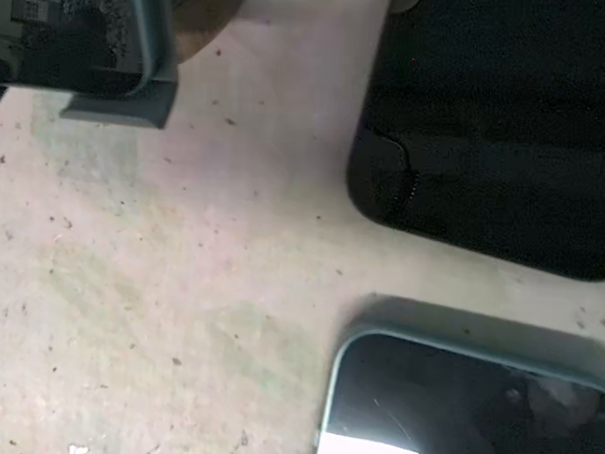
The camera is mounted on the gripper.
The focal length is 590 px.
[request] Distance of point (559, 216) from the lens in cm? No need to be exact. Answer in a sentence.
[reply] Along the camera's viewing axis, point (559, 216) is 17 cm out.
[request] Give the depth of point (470, 437) relative to the camera. (in cm) No need to be exact. Answer in a sentence.
[reply] Point (470, 437) sits 18 cm from the camera.
[request] What's the front-to-back distance from point (74, 22) to point (258, 381), relative to the camera in cm? No need to be exact. Answer in a sentence.
[reply] Point (258, 381) sits deeper in the scene than point (74, 22), by 7 cm.
[request] Can you measure point (470, 437) to point (564, 274) in cm? No need to be exact. Answer in a sentence.
[reply] The straight-line distance between point (470, 437) and point (564, 274) is 5 cm.
[request] For this image, determine the depth of point (362, 431). (in cm) No need to be exact. Answer in a sentence.
[reply] From the lens, point (362, 431) is about 18 cm away.
[request] Looking at this photo, what's the depth of point (186, 426) in cm? No need to be exact. Answer in a sentence.
[reply] The distance from the camera to point (186, 426) comes out to 19 cm.
